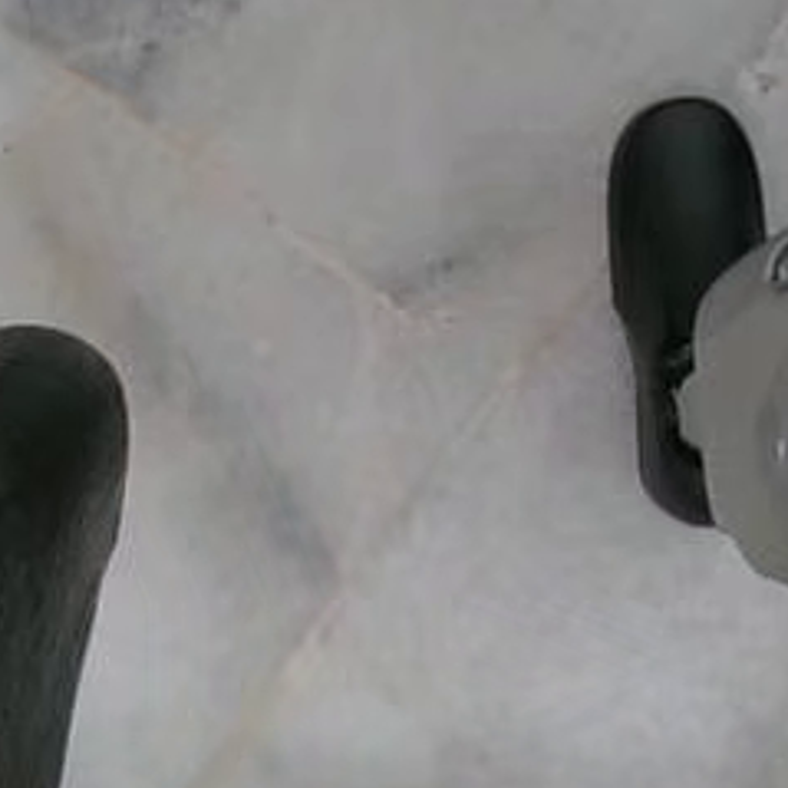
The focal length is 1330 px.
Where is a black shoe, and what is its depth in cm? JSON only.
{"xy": [684, 192], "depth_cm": 56.5}
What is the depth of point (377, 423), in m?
0.620
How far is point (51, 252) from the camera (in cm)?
59.9
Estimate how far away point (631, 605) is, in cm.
62.6
